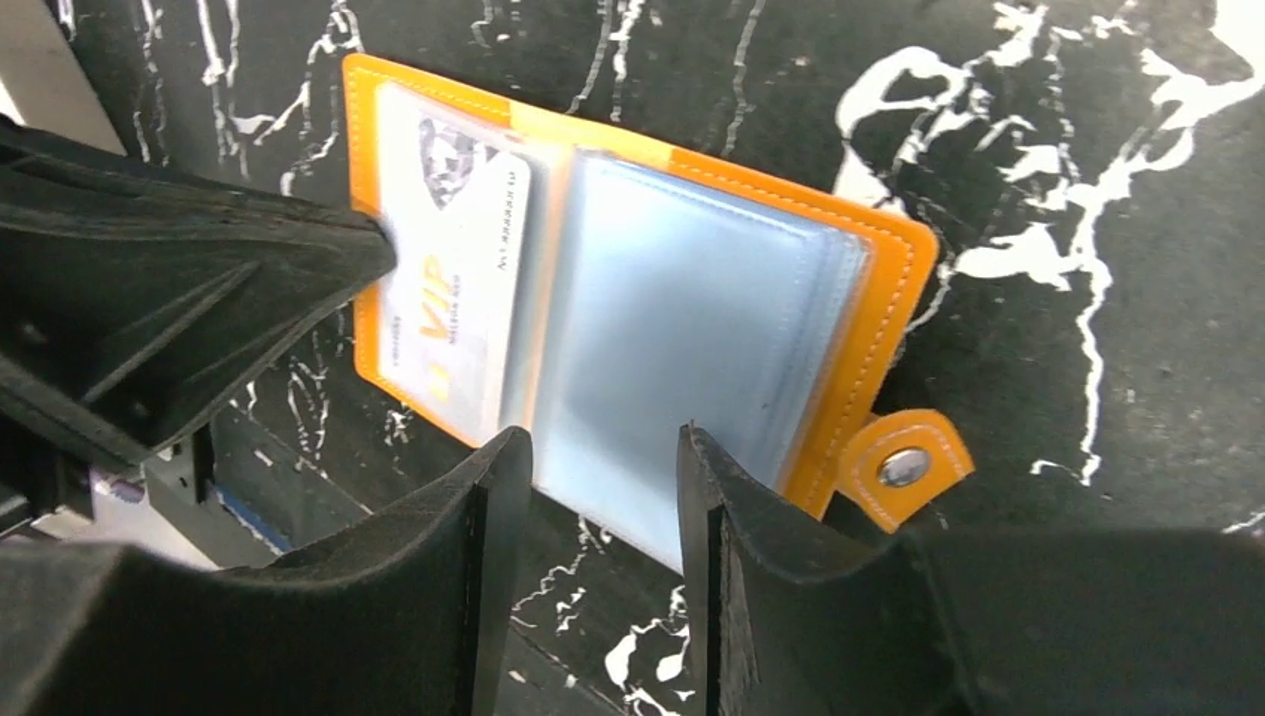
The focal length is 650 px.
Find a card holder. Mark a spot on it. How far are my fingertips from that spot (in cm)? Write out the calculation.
Where the fingertips would meet: at (599, 441), depth ≈ 14.9 cm
Card holder: at (700, 294), depth ≈ 14.4 cm
Forward = object depth − fingertip depth = 14.4 − 14.9 = -0.5 cm
Right of the fingertips ≈ 2.3 cm
Down from the fingertips ≈ -3.3 cm
Straight-line distance = √(forward² + right² + down²) = √((-0.5)² + 2.3² + (-3.3)²) = 4.1 cm
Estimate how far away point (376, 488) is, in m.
0.249
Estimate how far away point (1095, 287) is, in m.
0.115
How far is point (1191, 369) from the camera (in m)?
0.112
